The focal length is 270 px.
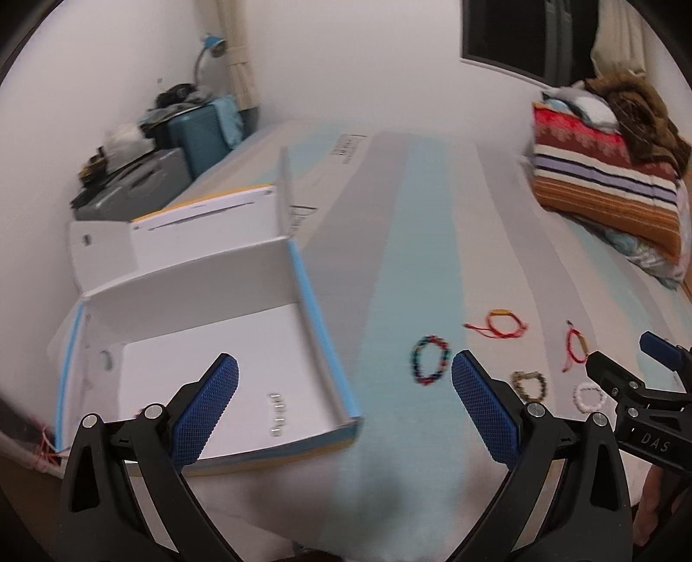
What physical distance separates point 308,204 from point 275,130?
680 mm

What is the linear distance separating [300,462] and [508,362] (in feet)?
0.995

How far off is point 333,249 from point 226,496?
439 mm

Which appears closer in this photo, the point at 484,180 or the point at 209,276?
the point at 209,276

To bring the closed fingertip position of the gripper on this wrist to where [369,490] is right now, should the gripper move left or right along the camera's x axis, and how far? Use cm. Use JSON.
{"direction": "right", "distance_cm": 2.7}

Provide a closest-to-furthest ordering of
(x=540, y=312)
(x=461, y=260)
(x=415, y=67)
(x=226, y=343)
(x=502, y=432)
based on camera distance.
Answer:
1. (x=502, y=432)
2. (x=226, y=343)
3. (x=540, y=312)
4. (x=461, y=260)
5. (x=415, y=67)

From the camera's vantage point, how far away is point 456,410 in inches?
10.94

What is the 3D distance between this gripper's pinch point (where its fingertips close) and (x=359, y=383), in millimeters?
202

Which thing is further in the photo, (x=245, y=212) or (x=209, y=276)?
(x=245, y=212)

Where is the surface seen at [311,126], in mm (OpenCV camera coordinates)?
(-147, -720, 1056)

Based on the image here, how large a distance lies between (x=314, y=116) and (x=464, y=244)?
1002 millimetres

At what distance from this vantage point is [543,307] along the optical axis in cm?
38.3

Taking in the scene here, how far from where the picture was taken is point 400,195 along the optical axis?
675mm

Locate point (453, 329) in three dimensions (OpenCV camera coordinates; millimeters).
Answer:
(159, 66, 360)

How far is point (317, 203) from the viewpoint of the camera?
643 millimetres

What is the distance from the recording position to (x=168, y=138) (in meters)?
0.765

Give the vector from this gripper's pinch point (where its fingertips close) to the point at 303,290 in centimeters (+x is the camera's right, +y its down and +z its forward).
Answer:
(-4.0, -2.8, 13.4)

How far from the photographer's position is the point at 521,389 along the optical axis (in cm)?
28.1

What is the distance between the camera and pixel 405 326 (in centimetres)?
36.9

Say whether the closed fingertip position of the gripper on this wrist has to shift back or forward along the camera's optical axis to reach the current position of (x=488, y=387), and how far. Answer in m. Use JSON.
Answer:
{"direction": "back", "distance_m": 0.053}

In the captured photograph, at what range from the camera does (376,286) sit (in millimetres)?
427

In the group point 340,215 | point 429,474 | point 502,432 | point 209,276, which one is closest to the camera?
point 502,432

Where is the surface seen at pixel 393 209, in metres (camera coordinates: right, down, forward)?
(0.120, -0.181, 0.620)

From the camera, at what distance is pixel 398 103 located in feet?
3.166

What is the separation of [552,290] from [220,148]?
4.132 feet

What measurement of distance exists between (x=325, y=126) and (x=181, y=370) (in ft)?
3.692

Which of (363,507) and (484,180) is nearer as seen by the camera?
(363,507)
